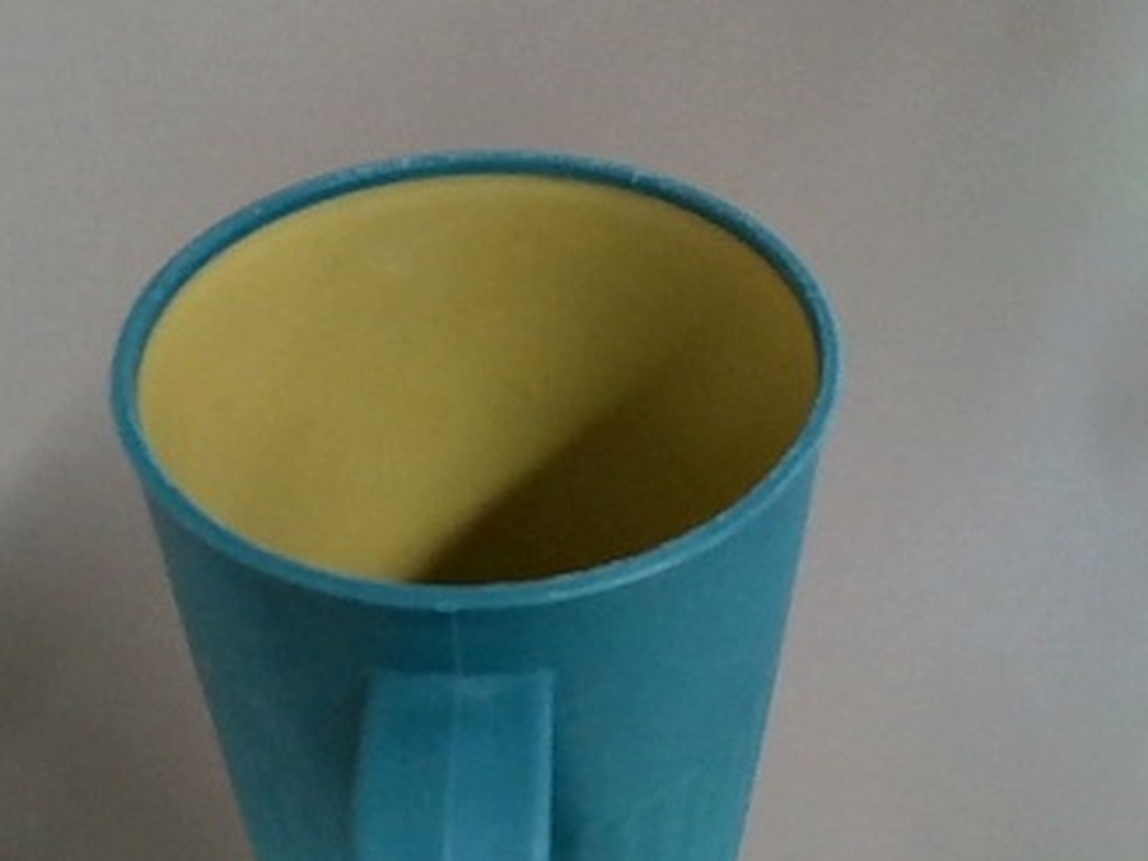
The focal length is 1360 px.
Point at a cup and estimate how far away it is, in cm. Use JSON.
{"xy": [477, 421], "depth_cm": 20.4}
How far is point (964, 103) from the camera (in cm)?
62.5
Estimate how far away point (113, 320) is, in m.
0.347
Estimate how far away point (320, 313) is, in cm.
18.3
